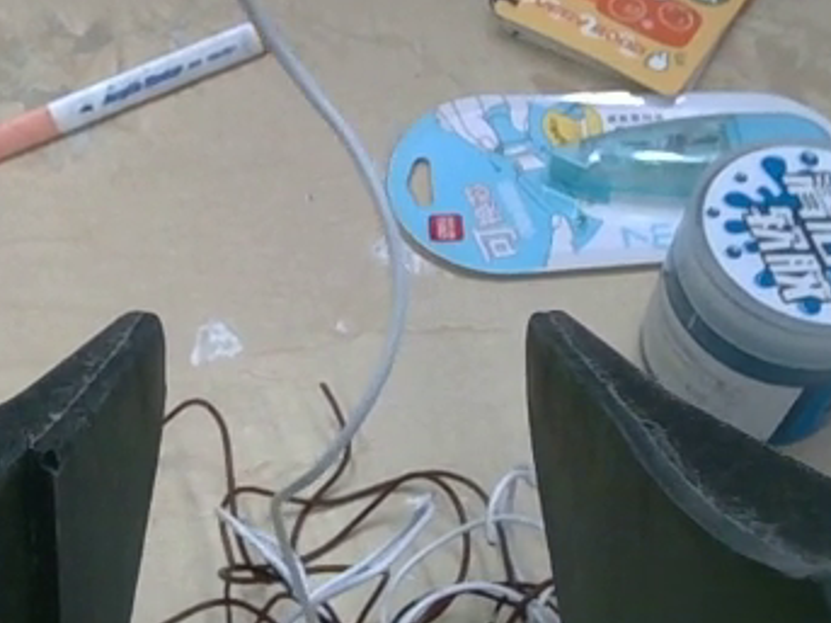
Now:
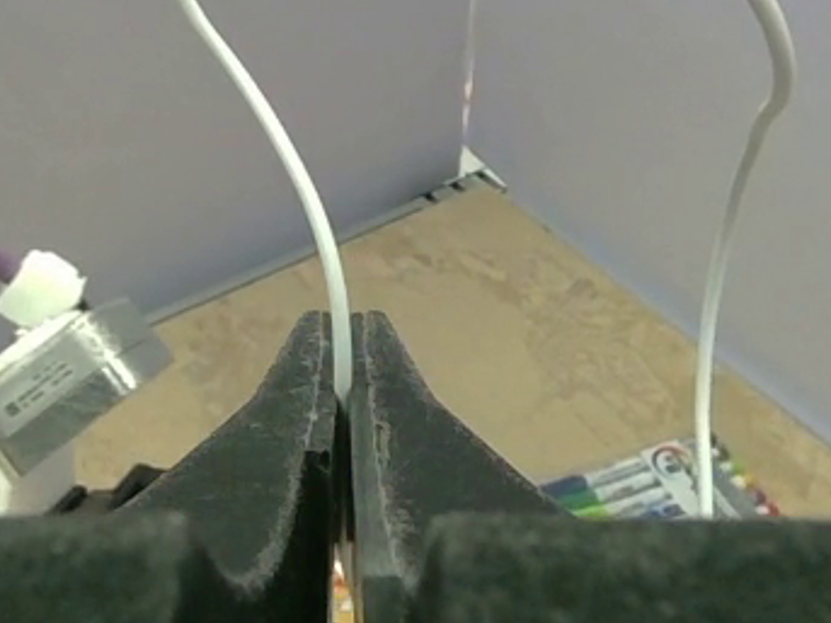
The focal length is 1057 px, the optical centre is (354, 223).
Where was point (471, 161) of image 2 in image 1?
out of view
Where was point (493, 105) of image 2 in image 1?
out of view
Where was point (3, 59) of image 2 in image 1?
out of view
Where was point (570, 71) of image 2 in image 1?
out of view
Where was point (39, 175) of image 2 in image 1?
out of view
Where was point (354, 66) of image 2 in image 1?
out of view
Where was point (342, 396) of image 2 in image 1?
on the gripper
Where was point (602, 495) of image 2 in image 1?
out of view
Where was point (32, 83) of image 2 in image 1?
out of view
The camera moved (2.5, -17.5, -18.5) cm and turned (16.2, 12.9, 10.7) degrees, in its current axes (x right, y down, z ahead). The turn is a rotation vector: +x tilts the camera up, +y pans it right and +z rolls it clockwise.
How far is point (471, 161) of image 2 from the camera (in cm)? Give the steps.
Same point in image 1: out of view, so can't triangulate
Depth by eye ≈ 97.1 cm
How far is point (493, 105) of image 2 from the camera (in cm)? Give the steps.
Same point in image 1: out of view, so can't triangulate
Depth by eye ≈ 91.0 cm
